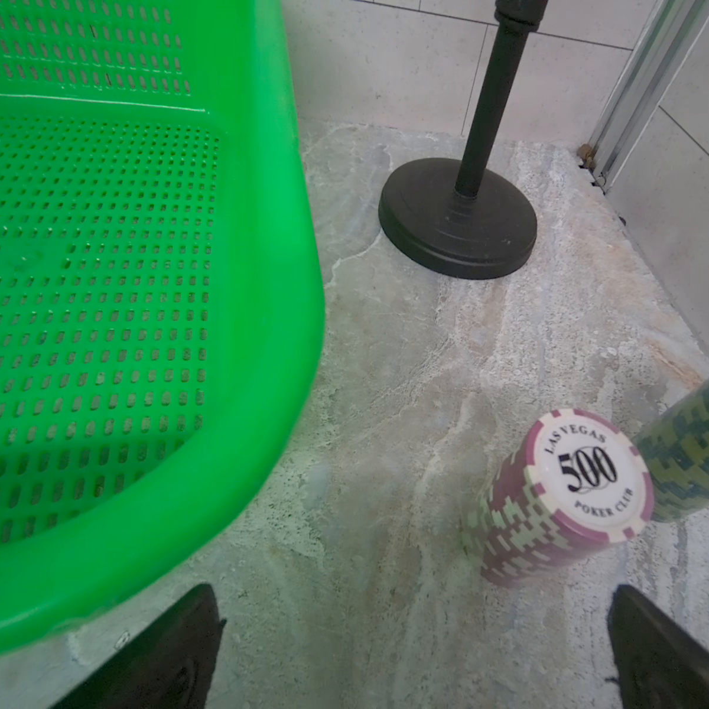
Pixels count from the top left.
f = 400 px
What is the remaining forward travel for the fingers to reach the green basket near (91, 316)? 11.9 centimetres
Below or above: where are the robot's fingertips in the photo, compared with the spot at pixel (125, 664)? above
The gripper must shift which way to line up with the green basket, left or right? left
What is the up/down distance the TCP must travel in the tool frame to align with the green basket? up by 2.7 centimetres
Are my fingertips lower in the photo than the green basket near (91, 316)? yes
